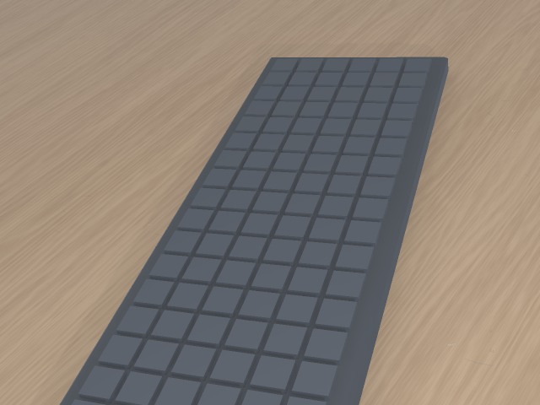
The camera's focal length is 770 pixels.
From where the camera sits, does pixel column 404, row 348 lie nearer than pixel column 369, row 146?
yes
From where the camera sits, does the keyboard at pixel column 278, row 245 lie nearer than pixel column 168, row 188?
yes
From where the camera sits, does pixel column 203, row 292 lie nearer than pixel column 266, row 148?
yes
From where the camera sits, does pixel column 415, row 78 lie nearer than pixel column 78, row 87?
yes
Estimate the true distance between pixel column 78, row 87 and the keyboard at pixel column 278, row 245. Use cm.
29.3 centimetres
